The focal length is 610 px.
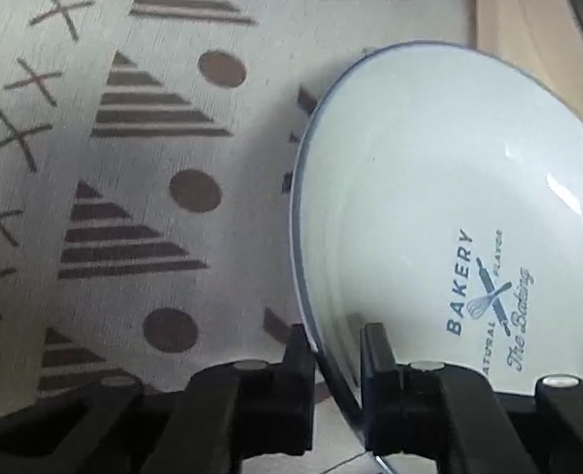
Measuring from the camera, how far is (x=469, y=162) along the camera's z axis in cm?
21.3

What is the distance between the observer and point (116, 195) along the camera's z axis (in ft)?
0.61

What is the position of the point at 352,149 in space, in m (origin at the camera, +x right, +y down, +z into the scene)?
(0.019, -0.027, 0.187)

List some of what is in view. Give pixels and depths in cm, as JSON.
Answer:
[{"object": "white bakery plate", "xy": [488, 221], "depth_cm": 21.2}, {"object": "patterned tablecloth", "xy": [20, 56], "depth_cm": 17.5}]

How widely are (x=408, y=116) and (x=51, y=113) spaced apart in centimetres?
11.7

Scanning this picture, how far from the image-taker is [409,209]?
7.81 inches

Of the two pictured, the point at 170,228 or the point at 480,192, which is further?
the point at 480,192

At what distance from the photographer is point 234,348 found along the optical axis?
19.5 cm

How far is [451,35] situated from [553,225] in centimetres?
10.1

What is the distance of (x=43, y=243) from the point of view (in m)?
0.17

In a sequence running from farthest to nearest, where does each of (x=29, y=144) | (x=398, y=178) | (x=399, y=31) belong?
(x=399, y=31), (x=398, y=178), (x=29, y=144)

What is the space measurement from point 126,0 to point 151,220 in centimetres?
7.7

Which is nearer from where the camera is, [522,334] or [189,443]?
[189,443]

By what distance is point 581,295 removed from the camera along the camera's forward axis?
21.8 centimetres

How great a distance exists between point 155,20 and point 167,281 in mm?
89

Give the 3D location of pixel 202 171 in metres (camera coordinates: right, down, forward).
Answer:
(-0.029, -0.021, 0.200)

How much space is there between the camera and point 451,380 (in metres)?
0.10

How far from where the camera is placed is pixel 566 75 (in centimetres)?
25.0
